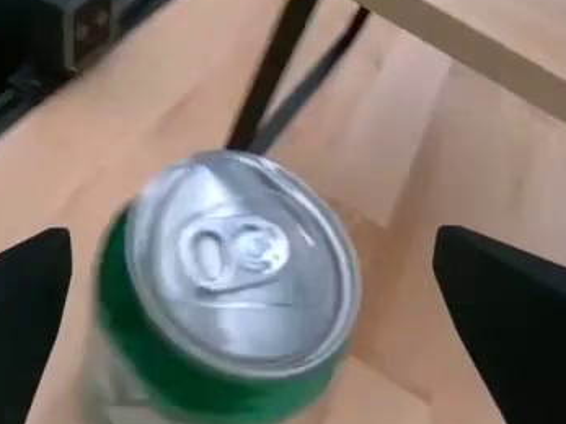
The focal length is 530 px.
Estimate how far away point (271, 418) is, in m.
0.114
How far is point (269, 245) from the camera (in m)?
0.123
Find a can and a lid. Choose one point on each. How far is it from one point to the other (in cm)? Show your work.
Can: at (225, 305), depth ≈ 11.1 cm
Lid: at (240, 251), depth ≈ 11.9 cm
Offset across the image ≈ 1.1 cm
Depth offset = 11.9 - 11.1 = 0.8 cm
Total distance = √(offset across the image² + depth offset²) = √(1.1² + 0.8²) = 1.4 cm
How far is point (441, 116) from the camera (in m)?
0.363
